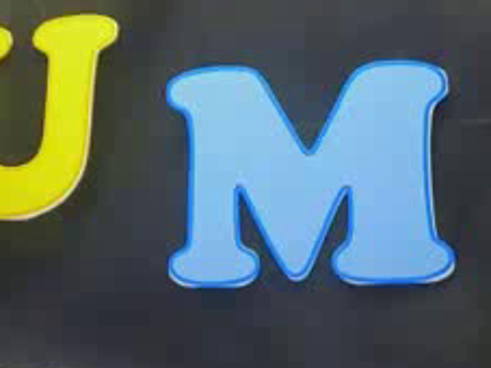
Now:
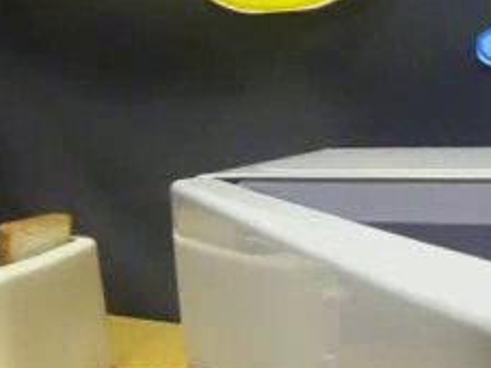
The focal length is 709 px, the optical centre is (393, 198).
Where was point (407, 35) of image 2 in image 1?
[104, 243]
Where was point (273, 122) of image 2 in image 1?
out of view
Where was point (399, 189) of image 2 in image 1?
out of view
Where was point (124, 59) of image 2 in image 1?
out of view
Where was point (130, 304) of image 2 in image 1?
out of view
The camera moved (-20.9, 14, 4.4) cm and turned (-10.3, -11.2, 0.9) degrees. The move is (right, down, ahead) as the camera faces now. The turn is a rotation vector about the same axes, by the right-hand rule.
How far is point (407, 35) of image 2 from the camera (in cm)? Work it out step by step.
Match in image 1: (104, 243)
Lens distortion: too large to triangulate
Depth by eye ≈ 84.1 cm
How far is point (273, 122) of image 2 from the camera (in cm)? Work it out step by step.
Match in image 1: out of view, so can't triangulate
Depth by eye ≈ 89.5 cm
